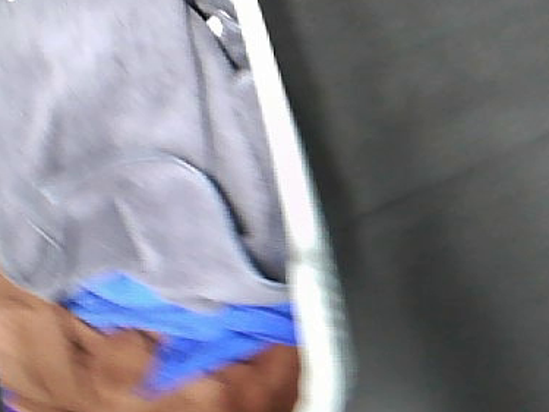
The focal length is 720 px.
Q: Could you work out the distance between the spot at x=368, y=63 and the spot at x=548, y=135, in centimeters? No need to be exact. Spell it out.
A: Thirteen centimetres
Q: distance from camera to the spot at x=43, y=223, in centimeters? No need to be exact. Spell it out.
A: Forty-five centimetres
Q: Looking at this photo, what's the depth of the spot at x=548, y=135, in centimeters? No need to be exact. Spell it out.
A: Forty-six centimetres
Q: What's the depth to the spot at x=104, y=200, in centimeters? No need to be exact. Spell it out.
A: Forty-four centimetres
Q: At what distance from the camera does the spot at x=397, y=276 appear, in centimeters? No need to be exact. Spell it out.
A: Forty-seven centimetres
